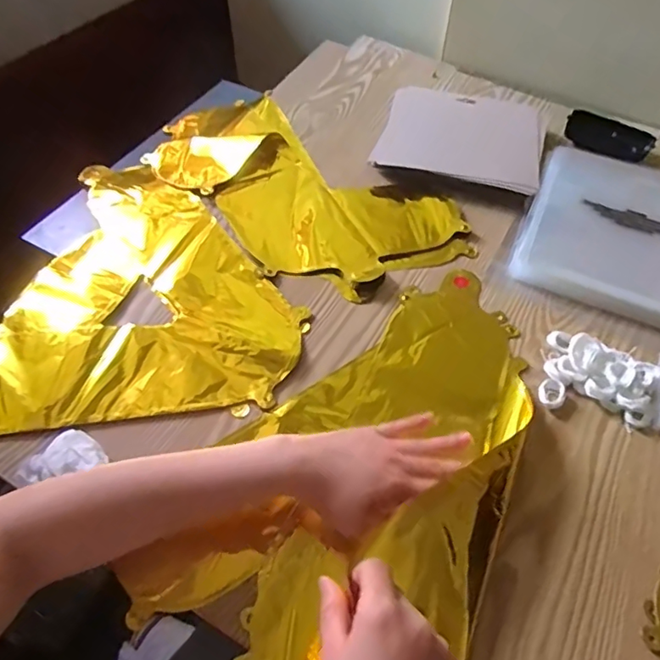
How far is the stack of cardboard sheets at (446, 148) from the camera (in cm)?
69.7
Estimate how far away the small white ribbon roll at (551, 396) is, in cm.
49.1
